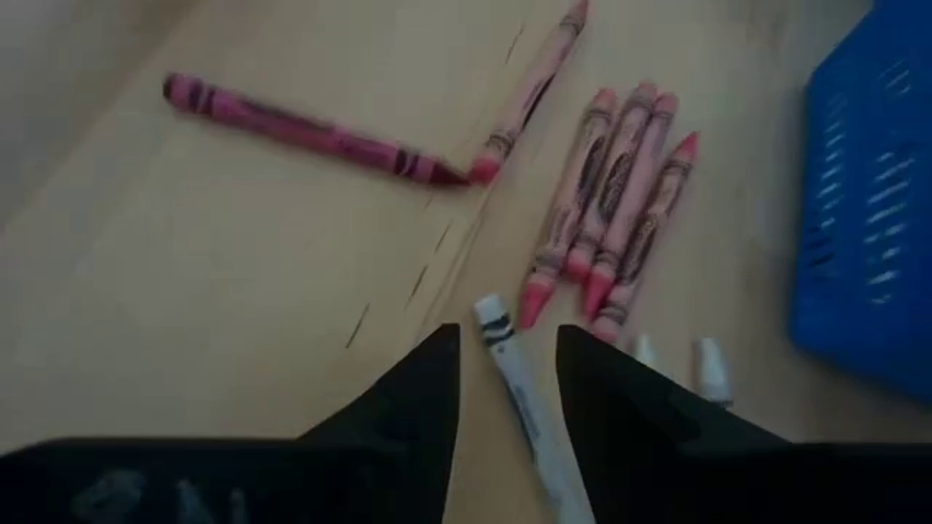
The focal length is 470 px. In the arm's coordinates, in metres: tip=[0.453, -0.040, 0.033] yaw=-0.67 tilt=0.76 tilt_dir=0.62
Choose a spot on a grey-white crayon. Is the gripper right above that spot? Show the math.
Grey-white crayon: at (513, 384)
Spot straight below the gripper: (481, 367)
Offset right in the image ≈ 0.009 m
Offset up in the image ≈ -0.005 m
Image right, in the arm's axes = (cos(yaw), sin(yaw)) = (cos(-0.67), sin(-0.67)) = (0.784, -0.621)
Image up, in the arm's axes = (-sin(yaw), cos(yaw)) = (0.621, 0.784)
Move = offset right * image right + offset up * image up = 0.009 * (0.784, -0.621) + (-0.005) * (0.621, 0.784) = (0.004, -0.010) m
New position = tip + move = (0.453, -0.040) + (0.004, -0.010) = (0.457, -0.050) m
Distance to move = sqrt(0.004^2 + (-0.010)^2) = 0.011 m
Lined up (within 0.02 m)? 0.011 < 0.02, so yes
